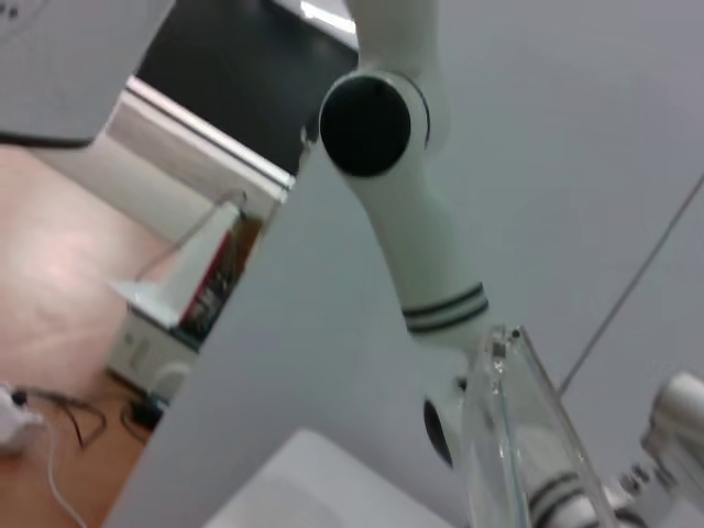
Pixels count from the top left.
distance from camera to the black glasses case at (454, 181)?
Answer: I don't see a black glasses case.
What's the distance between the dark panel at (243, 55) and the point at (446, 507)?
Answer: 5.01 m
